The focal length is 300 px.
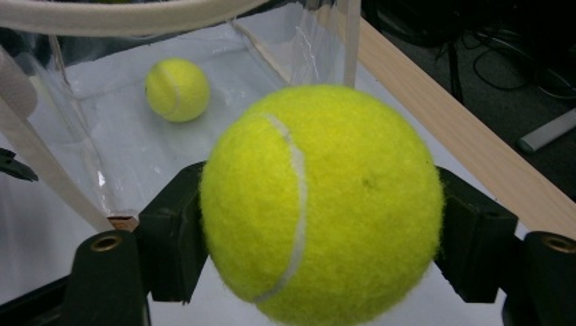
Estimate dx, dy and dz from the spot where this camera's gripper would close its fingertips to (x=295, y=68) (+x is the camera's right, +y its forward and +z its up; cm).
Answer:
(0.3, 28.5, 13.6)

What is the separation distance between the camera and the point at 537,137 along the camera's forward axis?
3.837 ft

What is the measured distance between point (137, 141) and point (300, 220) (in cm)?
31.2

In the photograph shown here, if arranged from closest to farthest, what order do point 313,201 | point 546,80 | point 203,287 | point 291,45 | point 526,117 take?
1. point 313,201
2. point 203,287
3. point 291,45
4. point 526,117
5. point 546,80

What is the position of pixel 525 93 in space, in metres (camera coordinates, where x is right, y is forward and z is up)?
(1.100, 1.350, 0.326)

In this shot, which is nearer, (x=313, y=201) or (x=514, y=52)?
(x=313, y=201)

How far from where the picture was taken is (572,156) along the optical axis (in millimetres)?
1177

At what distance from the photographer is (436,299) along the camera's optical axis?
251mm

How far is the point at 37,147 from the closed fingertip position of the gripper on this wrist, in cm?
14.0

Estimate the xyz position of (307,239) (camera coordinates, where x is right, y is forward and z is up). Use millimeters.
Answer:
(4, 61, -16)

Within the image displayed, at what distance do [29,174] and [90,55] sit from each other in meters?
0.233

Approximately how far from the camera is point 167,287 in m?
0.071

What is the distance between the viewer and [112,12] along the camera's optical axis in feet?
0.311

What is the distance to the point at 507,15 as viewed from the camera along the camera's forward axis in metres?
1.595

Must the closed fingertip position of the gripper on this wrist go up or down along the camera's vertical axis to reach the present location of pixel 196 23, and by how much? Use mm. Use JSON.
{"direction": "up", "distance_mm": 59}

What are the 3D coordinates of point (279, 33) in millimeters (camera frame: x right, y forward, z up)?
(-11, 441, 196)

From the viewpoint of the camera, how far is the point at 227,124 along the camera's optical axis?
1.129ft

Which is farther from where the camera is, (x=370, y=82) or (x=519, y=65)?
(x=519, y=65)

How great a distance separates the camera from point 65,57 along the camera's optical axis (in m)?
0.363

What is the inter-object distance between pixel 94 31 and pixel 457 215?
0.125 m

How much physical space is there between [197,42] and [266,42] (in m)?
0.097

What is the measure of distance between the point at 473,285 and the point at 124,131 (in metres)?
0.350

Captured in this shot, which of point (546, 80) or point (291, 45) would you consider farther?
point (546, 80)

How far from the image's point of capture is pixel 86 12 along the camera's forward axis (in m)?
0.094

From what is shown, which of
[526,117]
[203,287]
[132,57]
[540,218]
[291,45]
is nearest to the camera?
[203,287]

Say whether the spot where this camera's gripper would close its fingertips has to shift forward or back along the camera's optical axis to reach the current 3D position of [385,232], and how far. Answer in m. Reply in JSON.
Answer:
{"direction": "back", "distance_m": 0.049}

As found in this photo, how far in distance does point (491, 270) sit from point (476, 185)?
288 mm
